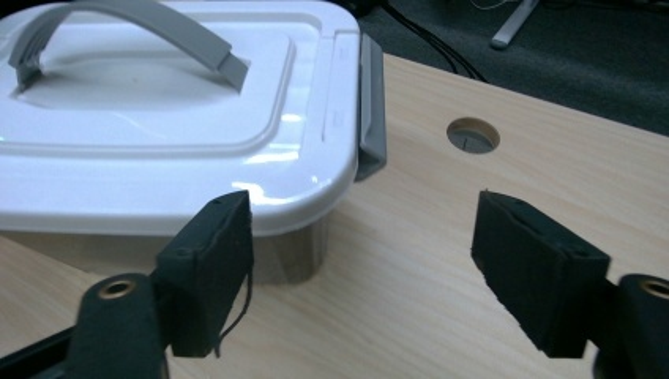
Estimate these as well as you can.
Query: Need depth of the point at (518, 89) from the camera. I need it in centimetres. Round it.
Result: It's roughly 133 cm from the lens.
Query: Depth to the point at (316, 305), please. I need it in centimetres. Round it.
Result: Its depth is about 24 cm.
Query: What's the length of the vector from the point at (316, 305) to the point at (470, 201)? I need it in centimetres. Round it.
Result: About 15 cm apart.
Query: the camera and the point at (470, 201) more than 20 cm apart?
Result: yes
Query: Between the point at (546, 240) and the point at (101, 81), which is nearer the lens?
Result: That would be the point at (546, 240).
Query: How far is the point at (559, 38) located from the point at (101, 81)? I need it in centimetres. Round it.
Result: Just about 185 cm.
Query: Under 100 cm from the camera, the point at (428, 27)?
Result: no
